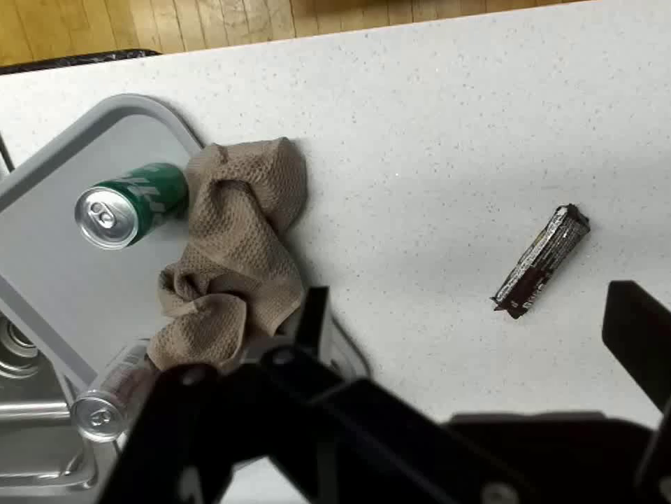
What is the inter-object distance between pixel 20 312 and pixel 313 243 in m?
0.34

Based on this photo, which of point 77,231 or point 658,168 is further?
point 77,231

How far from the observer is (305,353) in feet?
0.37

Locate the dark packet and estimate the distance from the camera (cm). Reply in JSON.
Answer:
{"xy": [540, 262], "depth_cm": 48.1}

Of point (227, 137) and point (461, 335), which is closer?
point (227, 137)

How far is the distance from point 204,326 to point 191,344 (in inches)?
0.89

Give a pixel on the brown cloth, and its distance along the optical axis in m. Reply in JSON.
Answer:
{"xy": [242, 230], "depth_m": 0.469}

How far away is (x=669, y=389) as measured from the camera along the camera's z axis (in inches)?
4.71

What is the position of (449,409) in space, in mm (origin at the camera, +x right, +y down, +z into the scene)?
(133, 183, 588)

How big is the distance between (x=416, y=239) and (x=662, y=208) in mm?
238

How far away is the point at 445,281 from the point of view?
0.53 m

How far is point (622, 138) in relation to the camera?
0.45 meters

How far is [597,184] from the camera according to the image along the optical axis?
18.52 inches

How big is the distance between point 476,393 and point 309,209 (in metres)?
0.28

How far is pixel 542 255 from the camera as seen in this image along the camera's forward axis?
18.83 inches

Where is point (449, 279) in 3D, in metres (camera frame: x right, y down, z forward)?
(0.120, 0.029, 0.528)

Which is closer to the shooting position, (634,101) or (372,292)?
(634,101)

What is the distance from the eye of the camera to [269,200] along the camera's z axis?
18.55 inches

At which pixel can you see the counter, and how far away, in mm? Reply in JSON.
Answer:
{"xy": [451, 139], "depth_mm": 475}

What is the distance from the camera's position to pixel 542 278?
48.5 cm
